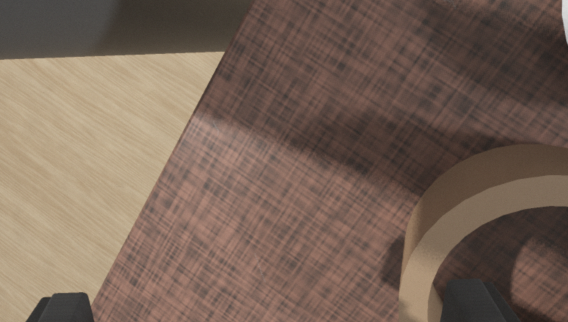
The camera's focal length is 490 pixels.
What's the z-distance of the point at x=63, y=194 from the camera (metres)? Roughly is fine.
~1.06 m.
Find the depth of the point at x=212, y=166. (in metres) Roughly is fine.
~0.23 m.
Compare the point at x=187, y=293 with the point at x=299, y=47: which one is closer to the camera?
The point at x=299, y=47.
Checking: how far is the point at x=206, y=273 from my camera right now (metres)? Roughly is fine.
~0.24 m.
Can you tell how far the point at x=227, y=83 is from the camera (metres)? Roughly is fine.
~0.22 m.
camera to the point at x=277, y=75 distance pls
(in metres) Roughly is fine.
~0.21 m.
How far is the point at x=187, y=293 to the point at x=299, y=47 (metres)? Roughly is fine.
~0.13 m.
